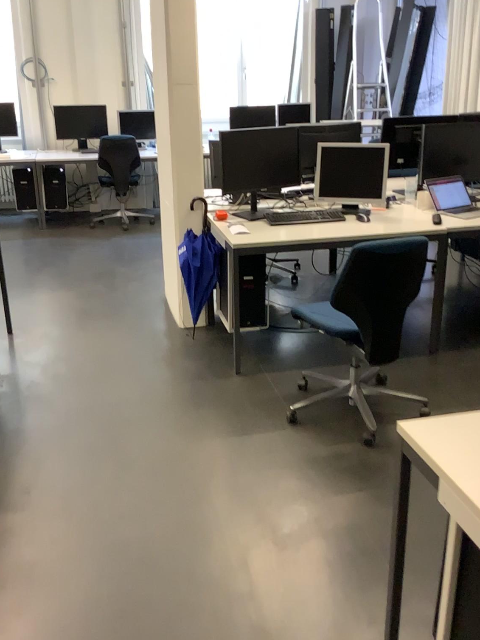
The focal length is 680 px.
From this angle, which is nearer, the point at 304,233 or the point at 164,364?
the point at 304,233

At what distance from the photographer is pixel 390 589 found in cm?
188

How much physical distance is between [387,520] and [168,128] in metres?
2.50

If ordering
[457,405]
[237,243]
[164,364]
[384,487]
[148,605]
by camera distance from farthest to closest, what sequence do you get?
1. [164,364]
2. [237,243]
3. [457,405]
4. [384,487]
5. [148,605]

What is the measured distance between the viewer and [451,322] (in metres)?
4.25

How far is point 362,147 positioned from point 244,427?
1868mm

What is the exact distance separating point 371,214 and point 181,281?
4.02 ft

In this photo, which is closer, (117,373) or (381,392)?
(381,392)

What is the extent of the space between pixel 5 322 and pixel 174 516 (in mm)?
2295

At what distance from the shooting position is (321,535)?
2.38m

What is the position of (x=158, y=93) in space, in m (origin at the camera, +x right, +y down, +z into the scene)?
(-0.47, -1.30, 3.83)

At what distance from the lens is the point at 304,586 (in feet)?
7.06

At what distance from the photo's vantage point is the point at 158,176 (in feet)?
13.3

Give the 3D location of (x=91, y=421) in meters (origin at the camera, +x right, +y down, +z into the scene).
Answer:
(-0.69, 0.47, 3.19)

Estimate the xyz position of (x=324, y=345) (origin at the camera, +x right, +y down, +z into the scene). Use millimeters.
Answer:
(488, 145, 3921)

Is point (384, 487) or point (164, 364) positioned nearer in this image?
point (384, 487)

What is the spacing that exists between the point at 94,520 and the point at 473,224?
2.52 metres

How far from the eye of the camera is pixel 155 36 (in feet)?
12.3

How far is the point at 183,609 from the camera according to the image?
2.08 meters

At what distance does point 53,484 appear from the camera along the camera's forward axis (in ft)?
8.85

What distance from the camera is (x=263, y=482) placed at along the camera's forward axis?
107 inches

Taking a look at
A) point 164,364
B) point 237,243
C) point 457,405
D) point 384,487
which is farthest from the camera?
point 164,364

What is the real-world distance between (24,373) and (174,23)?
209cm
